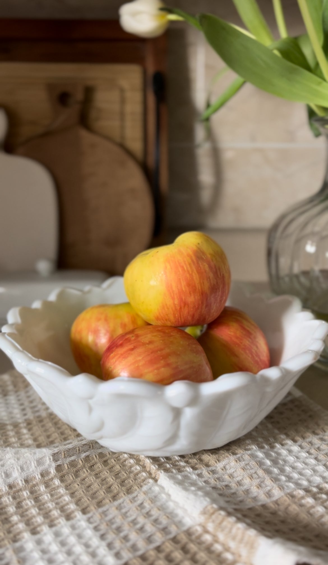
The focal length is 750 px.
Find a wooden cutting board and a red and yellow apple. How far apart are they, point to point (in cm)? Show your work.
Wooden cutting board: pixel (92, 188), depth ≈ 107.6 cm
Red and yellow apple: pixel (156, 356), depth ≈ 55.5 cm
Gap across the image ≈ 21.3 cm
Depth gap = 107.6 - 55.5 = 52.1 cm
Total distance = sqrt(gap across the image^2 + depth gap^2) = sqrt(21.3^2 + 52.1^2) = 56.3 cm
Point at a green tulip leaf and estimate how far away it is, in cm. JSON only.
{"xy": [223, 98], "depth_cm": 75.2}
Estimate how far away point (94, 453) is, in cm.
59.0
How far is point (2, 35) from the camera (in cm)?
102.4
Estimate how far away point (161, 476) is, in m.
0.557
